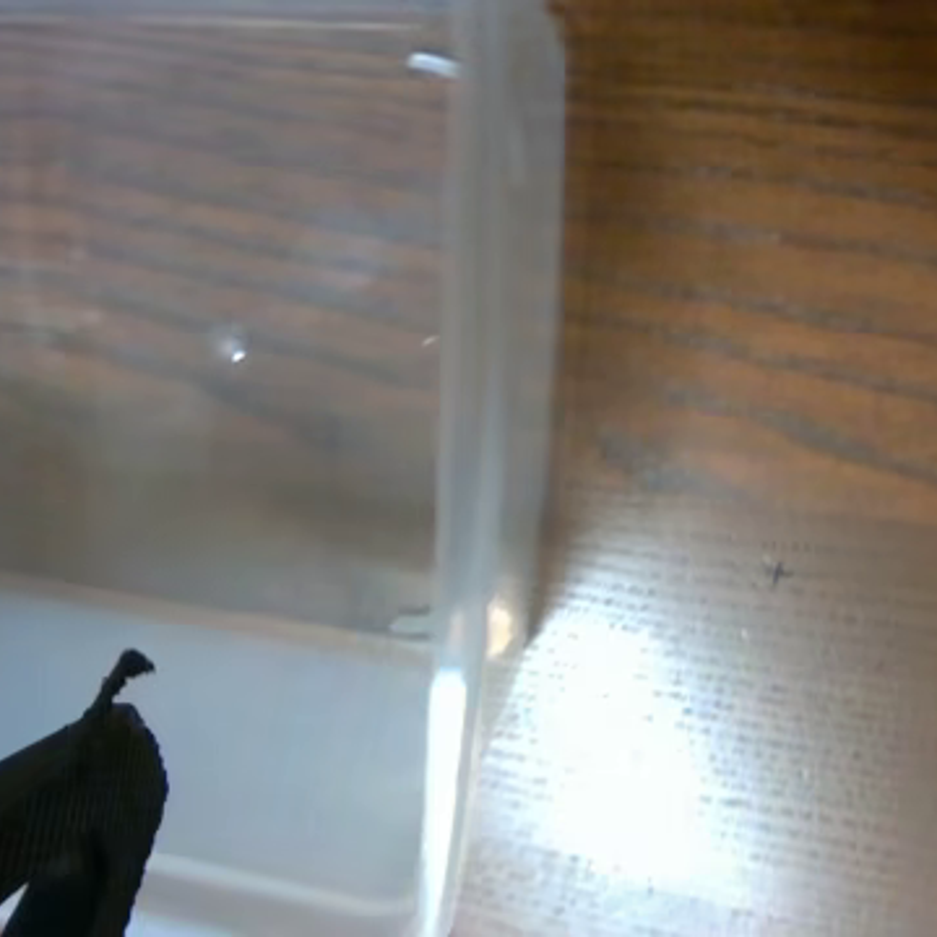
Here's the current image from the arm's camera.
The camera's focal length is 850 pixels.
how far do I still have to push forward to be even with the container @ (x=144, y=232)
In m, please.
0.158
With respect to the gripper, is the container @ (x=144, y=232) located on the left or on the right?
left
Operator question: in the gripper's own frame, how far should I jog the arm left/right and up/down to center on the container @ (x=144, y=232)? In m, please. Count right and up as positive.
[-0.111, 0.034]
